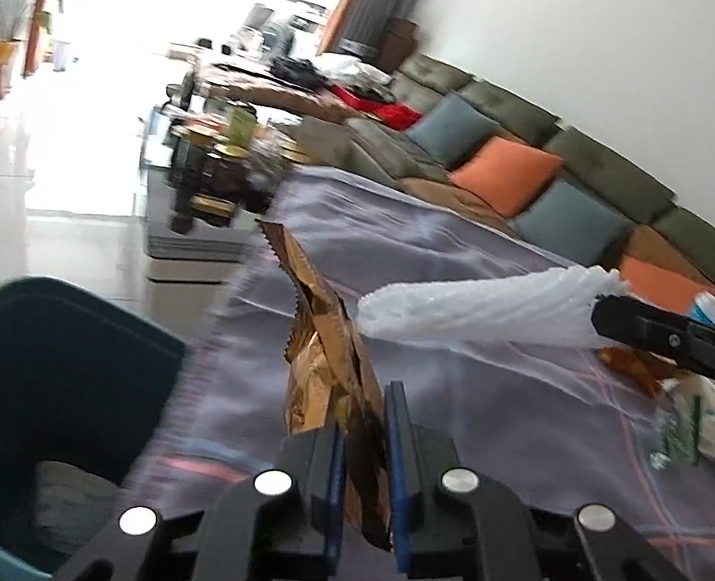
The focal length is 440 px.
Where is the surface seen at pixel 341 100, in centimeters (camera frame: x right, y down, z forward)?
(-10.1, -112.9, 246.5)

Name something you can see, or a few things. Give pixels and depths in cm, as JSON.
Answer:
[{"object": "sofa", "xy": [548, 153], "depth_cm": 177.5}, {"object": "teal bin", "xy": [9, 383], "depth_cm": 24.3}, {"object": "crowded coffee table", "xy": [217, 167], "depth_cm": 100.4}, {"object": "sleeve", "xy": [483, 307], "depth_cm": 18.5}, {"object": "crumpled gold foil wrapper", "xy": [321, 354], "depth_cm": 11.4}]

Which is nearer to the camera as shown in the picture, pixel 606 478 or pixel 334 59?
pixel 606 478

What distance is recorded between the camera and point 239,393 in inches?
7.33

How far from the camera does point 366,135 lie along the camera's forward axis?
6.841 feet

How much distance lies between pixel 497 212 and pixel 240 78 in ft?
5.056

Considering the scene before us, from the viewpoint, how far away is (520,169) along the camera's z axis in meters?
1.798

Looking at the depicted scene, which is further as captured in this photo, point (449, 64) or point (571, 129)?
point (449, 64)

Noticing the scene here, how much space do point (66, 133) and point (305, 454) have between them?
247.6 cm

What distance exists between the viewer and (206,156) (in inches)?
38.95

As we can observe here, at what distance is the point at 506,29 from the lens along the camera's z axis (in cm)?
237.5

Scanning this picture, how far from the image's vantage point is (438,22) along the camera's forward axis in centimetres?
290.1

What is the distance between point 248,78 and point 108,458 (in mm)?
2365

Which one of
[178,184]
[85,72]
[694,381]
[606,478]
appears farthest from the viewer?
[85,72]

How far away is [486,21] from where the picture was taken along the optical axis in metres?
2.507

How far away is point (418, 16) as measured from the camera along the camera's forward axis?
10.121 feet

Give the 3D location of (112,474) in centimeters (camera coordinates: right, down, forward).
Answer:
(-20.3, 15.1, 30.2)

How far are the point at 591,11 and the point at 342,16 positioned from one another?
76.45 inches
